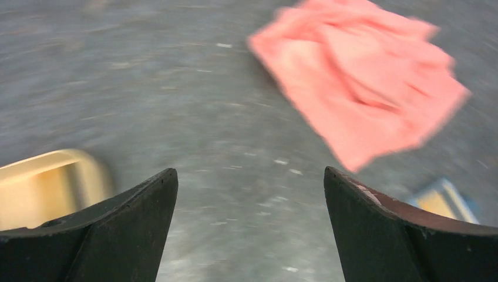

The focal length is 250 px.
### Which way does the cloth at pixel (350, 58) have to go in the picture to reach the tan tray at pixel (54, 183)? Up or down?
down

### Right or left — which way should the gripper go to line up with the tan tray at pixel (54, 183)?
left

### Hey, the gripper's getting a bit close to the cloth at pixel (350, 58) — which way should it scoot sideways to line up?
right

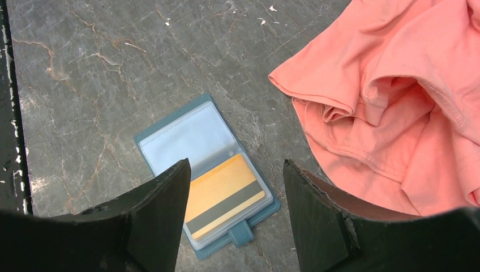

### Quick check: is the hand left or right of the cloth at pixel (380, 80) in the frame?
left

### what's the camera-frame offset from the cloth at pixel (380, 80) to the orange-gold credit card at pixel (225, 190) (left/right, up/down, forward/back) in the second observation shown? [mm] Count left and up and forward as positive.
+149, -109, +27

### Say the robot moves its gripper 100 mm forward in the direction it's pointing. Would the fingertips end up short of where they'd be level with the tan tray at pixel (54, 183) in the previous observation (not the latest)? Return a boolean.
false

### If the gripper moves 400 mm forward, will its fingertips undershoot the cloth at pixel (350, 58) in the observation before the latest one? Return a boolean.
false

